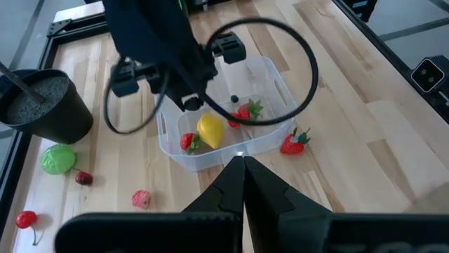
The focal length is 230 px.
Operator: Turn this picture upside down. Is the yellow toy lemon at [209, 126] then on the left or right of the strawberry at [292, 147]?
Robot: right
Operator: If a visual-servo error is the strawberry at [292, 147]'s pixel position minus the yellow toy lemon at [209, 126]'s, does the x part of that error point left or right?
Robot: right
